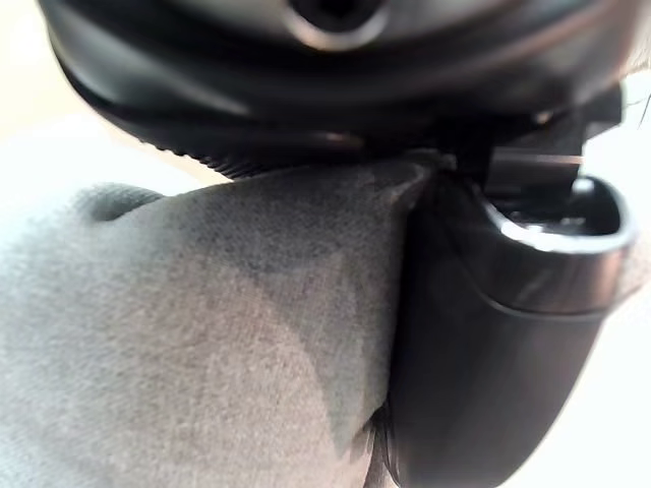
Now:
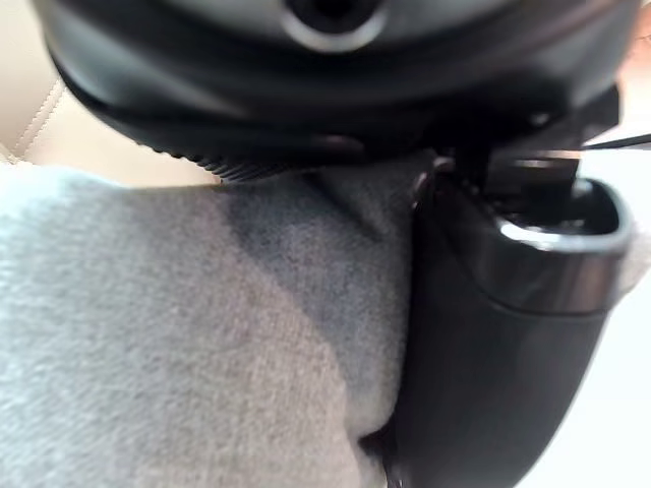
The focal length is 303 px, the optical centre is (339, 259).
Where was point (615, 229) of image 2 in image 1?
on the gripper
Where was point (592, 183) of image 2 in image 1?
on the gripper
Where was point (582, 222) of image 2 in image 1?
on the gripper
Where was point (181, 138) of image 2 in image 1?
on the gripper
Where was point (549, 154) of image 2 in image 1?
moved
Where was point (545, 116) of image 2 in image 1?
on the gripper
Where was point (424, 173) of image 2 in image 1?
on the gripper
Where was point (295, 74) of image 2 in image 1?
on the gripper
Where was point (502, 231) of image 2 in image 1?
on the gripper
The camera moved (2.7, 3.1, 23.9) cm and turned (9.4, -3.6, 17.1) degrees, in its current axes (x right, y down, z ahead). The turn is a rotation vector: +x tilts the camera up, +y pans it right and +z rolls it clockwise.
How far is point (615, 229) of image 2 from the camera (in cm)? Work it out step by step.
Match in image 1: it moves with the camera, so can't triangulate
Depth by eye: about 4.8 cm
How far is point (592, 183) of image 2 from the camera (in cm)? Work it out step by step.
Match in image 1: it moves with the camera, so can't triangulate
Depth by eye: about 5.3 cm
